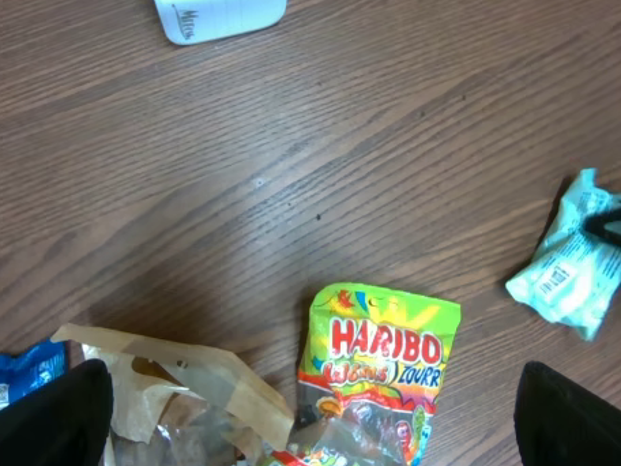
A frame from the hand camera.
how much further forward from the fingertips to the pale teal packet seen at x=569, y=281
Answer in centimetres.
Close to 22.9 cm.
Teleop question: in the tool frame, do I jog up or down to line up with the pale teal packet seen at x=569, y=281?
Shift down.
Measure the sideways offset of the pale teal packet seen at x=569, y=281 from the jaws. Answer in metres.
My estimate is 0.210 m to the right.
